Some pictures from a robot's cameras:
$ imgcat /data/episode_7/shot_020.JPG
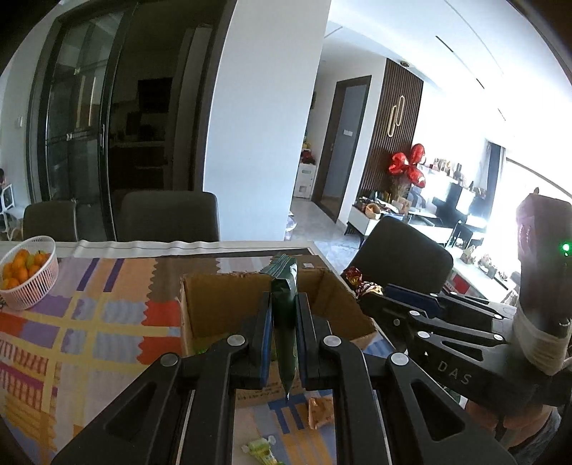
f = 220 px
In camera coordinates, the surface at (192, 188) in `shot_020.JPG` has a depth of one hundred twenty-eight centimetres.
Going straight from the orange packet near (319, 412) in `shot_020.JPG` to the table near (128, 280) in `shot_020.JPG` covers forty-eight centimetres.
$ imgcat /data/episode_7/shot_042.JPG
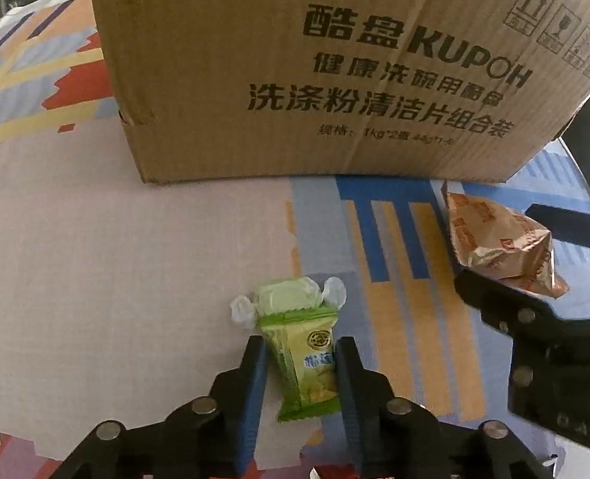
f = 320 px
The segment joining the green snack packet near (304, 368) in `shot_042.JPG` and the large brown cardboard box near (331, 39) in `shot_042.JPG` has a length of twelve centimetres.
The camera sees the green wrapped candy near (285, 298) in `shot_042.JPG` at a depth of thirteen centimetres.
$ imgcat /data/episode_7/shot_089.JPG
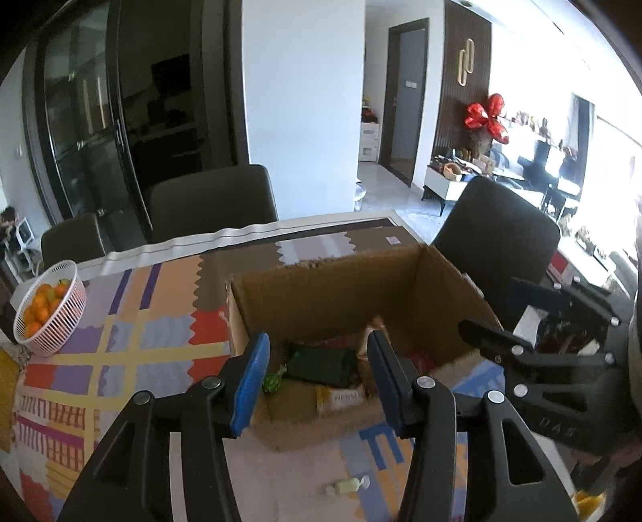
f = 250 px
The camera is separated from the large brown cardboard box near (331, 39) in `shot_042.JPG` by nine centimetres.
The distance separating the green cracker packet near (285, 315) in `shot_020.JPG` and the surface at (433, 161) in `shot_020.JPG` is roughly three hundred forty-two centimetres.
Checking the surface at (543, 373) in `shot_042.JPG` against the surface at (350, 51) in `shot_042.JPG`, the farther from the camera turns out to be the surface at (350, 51) in `shot_042.JPG`.
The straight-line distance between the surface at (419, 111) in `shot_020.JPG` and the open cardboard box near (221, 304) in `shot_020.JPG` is three hundred twelve centimetres.
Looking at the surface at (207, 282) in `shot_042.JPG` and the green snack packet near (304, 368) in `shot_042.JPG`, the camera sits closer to the green snack packet near (304, 368) in `shot_042.JPG`.
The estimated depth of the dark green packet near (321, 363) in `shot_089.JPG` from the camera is twenty-nine centimetres.
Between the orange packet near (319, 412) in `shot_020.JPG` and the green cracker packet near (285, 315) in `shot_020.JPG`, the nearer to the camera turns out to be the green cracker packet.
